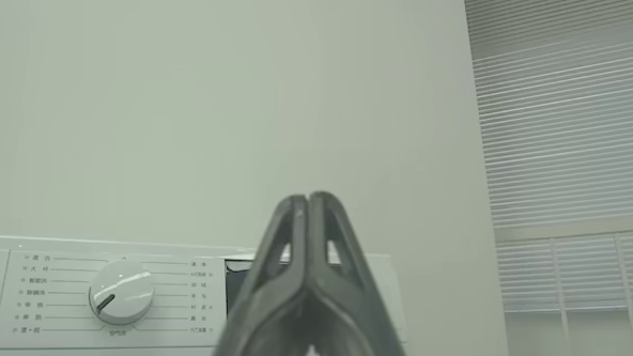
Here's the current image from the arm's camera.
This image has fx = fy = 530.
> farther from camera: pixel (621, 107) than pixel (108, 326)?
Yes.
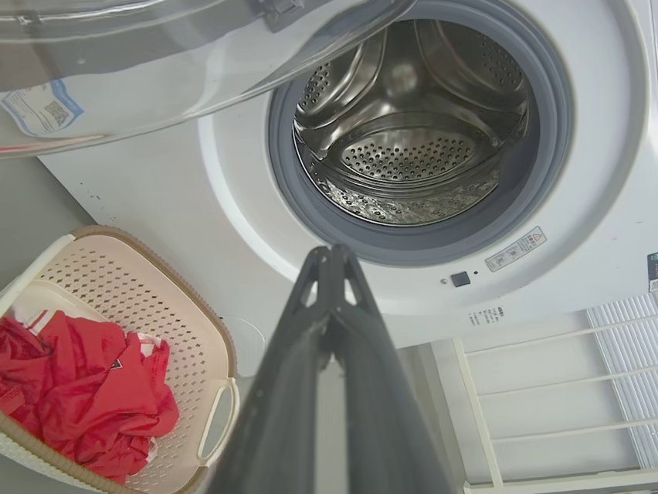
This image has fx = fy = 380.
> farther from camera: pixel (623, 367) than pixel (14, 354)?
Yes.
